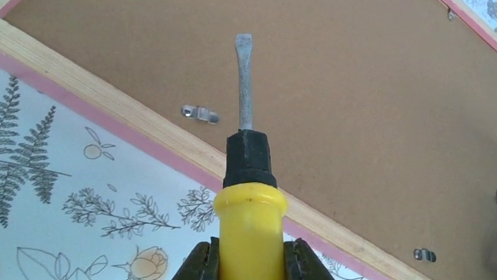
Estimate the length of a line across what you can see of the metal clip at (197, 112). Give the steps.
True span ≈ 2.4 cm
Edge pixels: (181, 109), (219, 118)
Apparent span = √((219 - 181)² + (118 - 109)²) = 39 px
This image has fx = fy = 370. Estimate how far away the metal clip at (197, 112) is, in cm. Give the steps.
Distance = focal length × true span / apparent span = 370 × 2.4 / 39 = 22.8 cm
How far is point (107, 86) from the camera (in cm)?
19.0
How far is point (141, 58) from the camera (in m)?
0.217
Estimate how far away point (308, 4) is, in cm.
29.9
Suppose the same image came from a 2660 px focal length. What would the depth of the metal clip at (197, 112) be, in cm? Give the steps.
Distance = focal length × true span / apparent span = 2660 × 2.4 / 39 = 163.7 cm
